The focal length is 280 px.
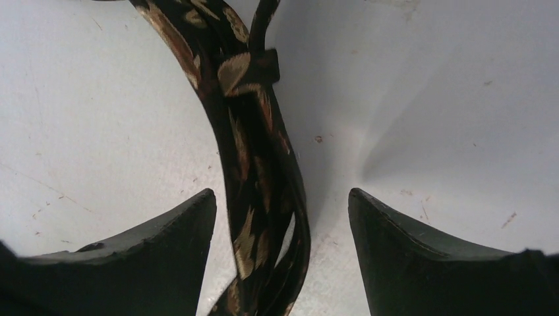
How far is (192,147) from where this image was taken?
0.18 metres

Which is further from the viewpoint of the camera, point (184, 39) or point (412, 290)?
point (184, 39)

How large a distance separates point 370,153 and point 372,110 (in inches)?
0.91

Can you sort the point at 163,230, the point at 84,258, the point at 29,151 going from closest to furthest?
the point at 84,258, the point at 163,230, the point at 29,151

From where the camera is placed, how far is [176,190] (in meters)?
0.19

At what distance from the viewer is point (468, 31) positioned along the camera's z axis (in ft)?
0.39

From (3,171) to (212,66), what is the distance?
22.8cm

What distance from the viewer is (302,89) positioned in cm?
14.6

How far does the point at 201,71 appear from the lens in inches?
5.06

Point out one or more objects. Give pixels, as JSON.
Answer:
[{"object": "folded tie", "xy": [254, 164]}]

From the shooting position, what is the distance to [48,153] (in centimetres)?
21.0

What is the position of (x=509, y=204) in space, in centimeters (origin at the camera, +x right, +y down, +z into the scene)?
(11.5, 2.3, 14.1)

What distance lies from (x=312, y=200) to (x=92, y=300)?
0.411 ft

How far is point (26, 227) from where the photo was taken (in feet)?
0.83

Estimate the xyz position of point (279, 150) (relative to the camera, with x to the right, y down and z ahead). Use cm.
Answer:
(-0.1, -0.4, 14.7)

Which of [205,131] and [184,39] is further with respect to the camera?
[205,131]

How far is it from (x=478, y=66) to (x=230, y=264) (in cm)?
19.0

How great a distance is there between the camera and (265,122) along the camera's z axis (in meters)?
0.14
